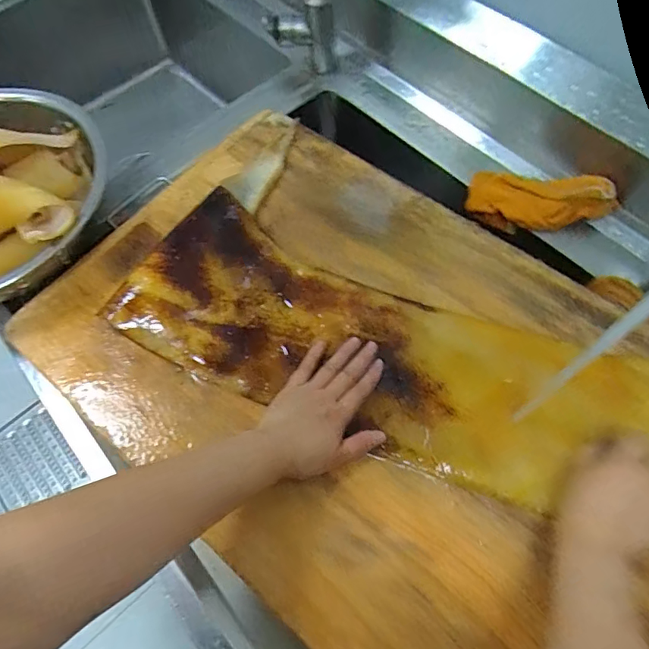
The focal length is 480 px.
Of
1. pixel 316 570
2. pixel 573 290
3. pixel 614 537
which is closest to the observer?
pixel 614 537

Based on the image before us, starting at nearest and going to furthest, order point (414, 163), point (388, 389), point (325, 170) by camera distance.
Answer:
point (388, 389) → point (325, 170) → point (414, 163)

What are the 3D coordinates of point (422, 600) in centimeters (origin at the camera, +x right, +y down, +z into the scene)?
(8.4, 23.6, 41.0)

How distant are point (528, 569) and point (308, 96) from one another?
0.673m

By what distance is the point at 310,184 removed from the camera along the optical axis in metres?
0.622

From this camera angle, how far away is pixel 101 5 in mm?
1051

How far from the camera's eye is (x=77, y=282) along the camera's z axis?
0.573 metres

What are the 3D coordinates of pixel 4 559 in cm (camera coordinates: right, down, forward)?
(-17.4, 12.8, 26.1)

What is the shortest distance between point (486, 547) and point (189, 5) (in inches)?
44.45

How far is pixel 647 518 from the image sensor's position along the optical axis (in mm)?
379

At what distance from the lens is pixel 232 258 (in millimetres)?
538

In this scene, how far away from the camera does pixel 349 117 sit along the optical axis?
754mm

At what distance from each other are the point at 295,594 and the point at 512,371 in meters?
0.292

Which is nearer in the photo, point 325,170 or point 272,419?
point 272,419

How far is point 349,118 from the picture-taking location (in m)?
0.757

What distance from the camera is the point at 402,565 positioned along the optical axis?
421mm

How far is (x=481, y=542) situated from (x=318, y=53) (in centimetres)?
69.7

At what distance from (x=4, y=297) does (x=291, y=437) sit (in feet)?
1.274

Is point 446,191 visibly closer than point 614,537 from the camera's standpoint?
No

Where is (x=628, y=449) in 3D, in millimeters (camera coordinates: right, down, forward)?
(252, 103, 399)

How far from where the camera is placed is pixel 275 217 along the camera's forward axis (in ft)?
1.964

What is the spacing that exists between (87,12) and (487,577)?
51.30 inches

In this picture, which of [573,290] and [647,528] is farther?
[573,290]
